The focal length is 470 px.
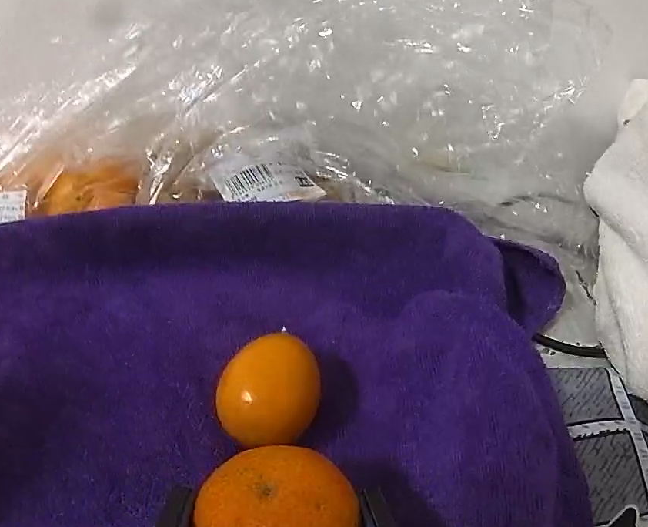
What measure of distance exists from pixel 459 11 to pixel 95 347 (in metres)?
0.264

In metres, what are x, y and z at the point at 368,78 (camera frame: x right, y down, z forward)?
(0.028, -0.113, 0.271)

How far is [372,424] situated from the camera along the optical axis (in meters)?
0.148

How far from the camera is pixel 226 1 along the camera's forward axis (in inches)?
10.90

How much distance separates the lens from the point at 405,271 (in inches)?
7.66

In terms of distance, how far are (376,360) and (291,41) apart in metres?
0.204

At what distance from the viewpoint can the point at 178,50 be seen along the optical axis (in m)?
0.283

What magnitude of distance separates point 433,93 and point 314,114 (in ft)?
0.245

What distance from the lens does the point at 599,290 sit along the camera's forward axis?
0.634ft

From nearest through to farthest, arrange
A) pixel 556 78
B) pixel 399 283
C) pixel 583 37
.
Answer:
pixel 399 283
pixel 556 78
pixel 583 37

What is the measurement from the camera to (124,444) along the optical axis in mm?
144

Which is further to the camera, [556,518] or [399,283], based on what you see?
[399,283]

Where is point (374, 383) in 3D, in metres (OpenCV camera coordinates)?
(0.018, 0.041, 0.161)

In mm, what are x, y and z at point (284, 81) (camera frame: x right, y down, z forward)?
(-21, -110, 270)

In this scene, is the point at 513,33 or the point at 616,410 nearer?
the point at 616,410

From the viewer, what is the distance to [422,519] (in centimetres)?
11.4

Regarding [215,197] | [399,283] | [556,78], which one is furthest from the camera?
[556,78]

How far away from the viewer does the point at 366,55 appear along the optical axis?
26.5 centimetres

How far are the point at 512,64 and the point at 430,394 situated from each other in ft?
0.708

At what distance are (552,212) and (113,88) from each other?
286mm

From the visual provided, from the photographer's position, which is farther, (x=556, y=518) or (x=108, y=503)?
(x=108, y=503)

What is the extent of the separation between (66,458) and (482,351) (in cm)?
14.5

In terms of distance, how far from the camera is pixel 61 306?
0.682 feet
